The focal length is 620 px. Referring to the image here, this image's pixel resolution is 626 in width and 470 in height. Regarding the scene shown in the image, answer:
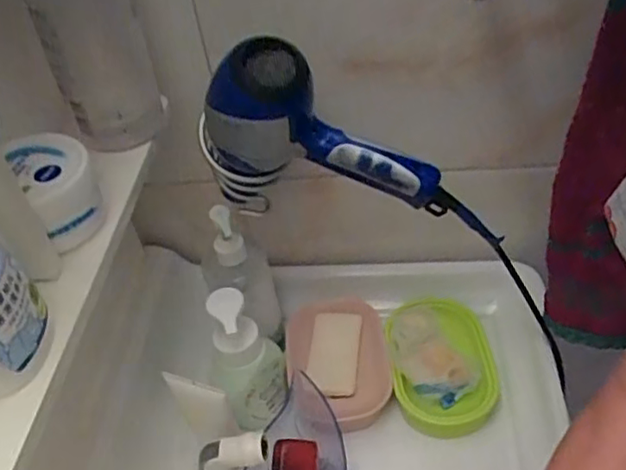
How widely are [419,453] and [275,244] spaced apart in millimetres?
282

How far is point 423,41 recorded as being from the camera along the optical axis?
21.79 inches

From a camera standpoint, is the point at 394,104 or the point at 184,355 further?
the point at 184,355

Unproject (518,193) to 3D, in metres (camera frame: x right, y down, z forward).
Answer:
(0.231, -0.047, 0.689)

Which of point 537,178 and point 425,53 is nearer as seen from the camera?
point 425,53

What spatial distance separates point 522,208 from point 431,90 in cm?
19.3

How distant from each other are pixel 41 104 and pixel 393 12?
0.334 m

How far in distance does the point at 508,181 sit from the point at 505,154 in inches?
1.44

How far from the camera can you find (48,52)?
0.479 meters

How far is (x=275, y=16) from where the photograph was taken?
1.501 ft

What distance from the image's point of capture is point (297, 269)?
29.94 inches

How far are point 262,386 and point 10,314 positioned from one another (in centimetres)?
32.2

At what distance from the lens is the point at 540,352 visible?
2.087ft

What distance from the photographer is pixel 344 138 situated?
51.0 cm

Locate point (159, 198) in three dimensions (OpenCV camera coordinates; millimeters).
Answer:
(-178, -42, 720)

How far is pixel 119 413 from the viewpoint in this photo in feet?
2.056

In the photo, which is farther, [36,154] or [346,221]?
[346,221]

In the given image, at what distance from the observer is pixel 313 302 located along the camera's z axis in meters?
0.719

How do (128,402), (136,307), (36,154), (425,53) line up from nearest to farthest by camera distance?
(36,154), (425,53), (128,402), (136,307)

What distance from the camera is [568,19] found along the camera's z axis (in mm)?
538

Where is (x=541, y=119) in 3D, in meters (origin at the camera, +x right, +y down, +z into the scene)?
(0.236, -0.119, 0.633)

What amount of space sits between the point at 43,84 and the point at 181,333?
1.120 feet

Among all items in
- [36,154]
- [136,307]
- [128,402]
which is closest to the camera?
[36,154]
